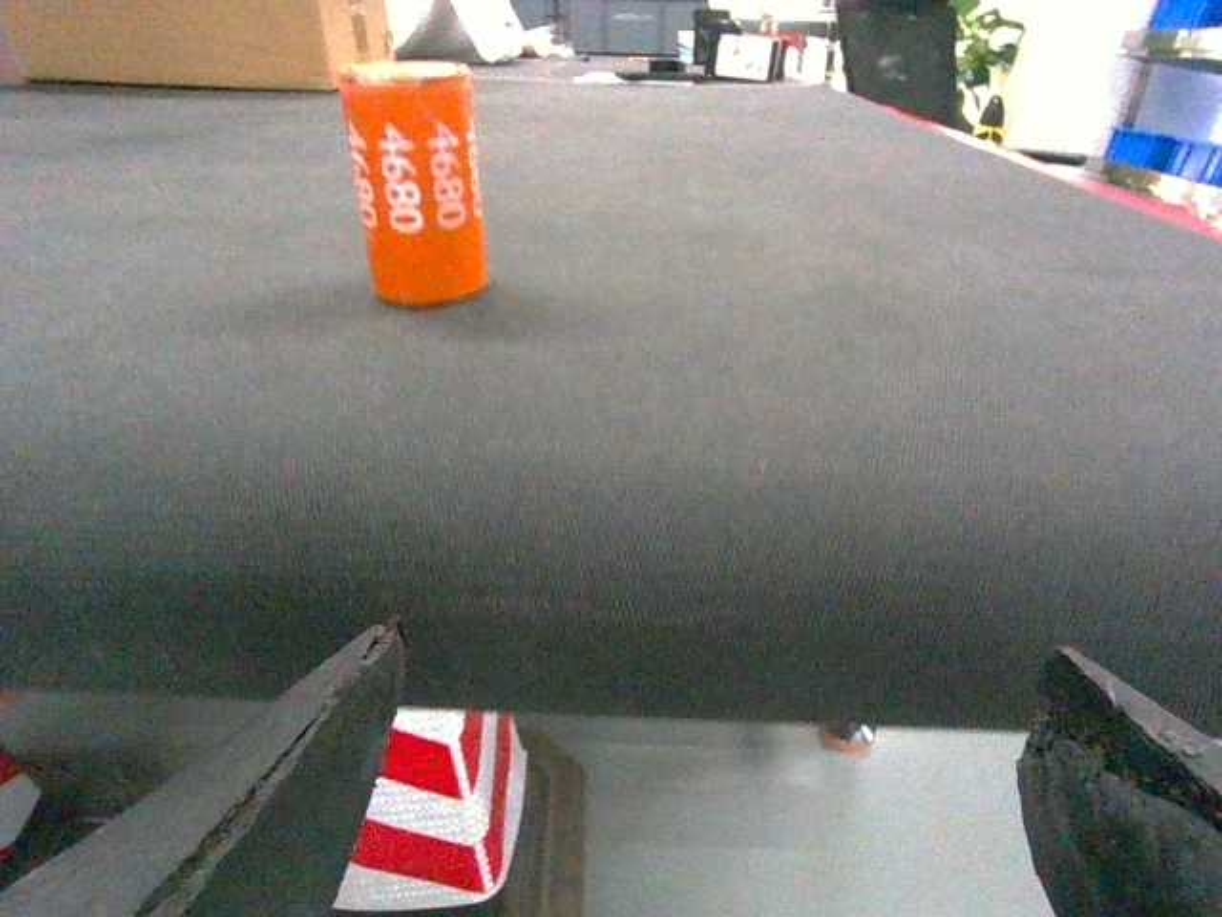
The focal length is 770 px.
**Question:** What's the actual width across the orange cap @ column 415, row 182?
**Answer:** roughly 4.5 cm

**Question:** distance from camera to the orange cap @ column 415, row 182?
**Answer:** roughly 27.6 cm

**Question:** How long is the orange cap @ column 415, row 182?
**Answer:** roughly 8.5 cm

